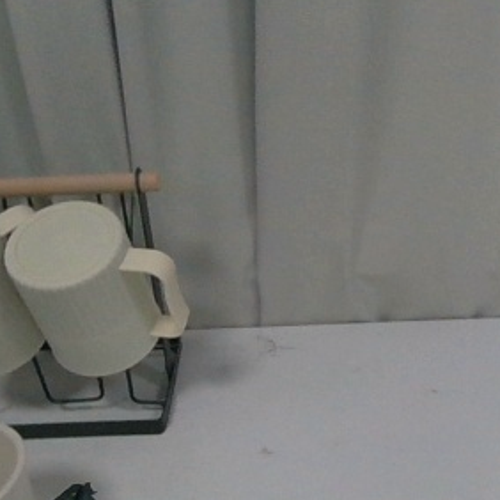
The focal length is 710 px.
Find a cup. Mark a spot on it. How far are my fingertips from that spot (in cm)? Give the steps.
Where the fingertips would meet: pixel (352, 488), depth ≈ 10.0 cm
Cup: pixel (80, 277), depth ≈ 41.7 cm
Forward = object depth - fingertip depth = 41.7 - 10.0 = 31.7 cm
Right of the fingertips ≈ -13.5 cm
Down from the fingertips ≈ -5.3 cm
Total distance = √(forward² + right² + down²) = √(31.7² + (-13.5)² + (-5.3)²) = 34.9 cm
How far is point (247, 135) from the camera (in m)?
0.524
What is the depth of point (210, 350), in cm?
62.0
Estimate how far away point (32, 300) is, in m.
0.430
